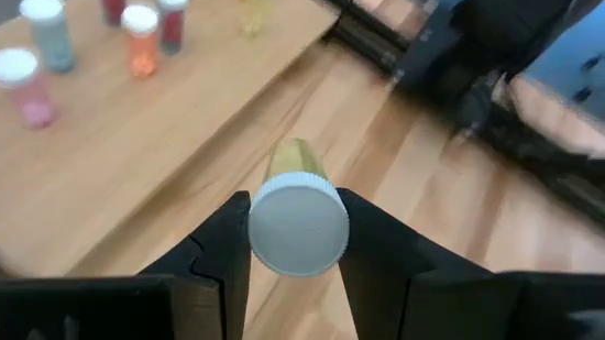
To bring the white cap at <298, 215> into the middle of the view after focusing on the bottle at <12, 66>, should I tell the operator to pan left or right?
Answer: right
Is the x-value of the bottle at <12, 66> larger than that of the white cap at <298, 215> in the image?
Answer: no
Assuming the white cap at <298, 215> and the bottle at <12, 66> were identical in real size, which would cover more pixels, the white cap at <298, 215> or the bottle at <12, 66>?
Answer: the white cap
